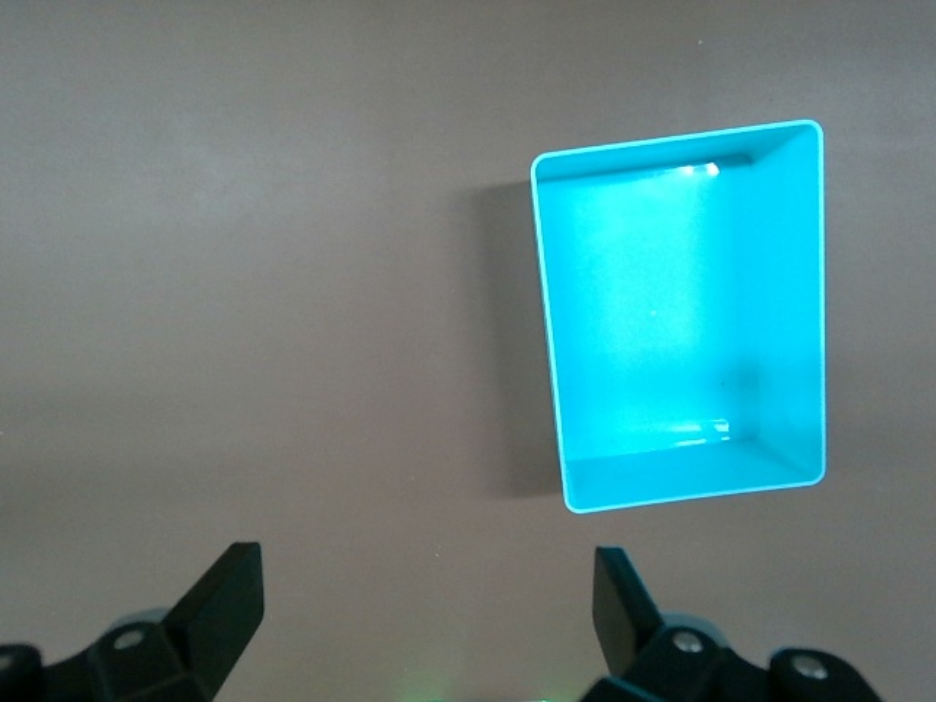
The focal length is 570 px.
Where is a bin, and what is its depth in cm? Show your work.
Position in the image: (790, 293)
Edges: (674, 136), (712, 496)
Apparent size = √((712 - 674)² + (496 - 136)²) = 362 px
Actual size ≈ 32.6 cm
Depth = focal length · actual size / apparent size = 570 · 32.6 / 362 = 51.3 cm
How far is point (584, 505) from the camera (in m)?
0.53
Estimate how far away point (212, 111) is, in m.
0.56
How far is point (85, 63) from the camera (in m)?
0.55
